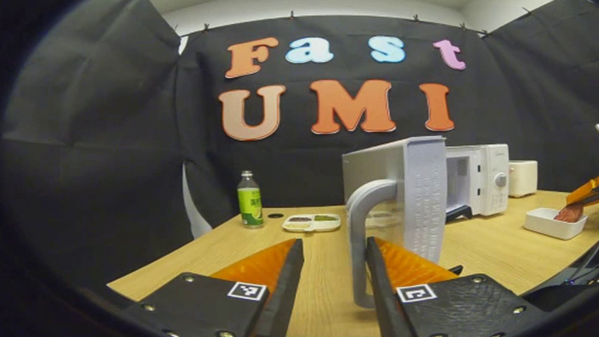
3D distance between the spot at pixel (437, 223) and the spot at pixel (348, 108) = 82.5 centimetres
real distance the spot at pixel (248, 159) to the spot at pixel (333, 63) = 62.1 centimetres
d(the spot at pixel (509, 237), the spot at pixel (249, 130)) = 99.5 centimetres
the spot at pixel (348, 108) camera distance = 88.0 centimetres
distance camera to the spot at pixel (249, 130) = 96.0 centimetres
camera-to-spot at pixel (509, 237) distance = 27.7 centimetres
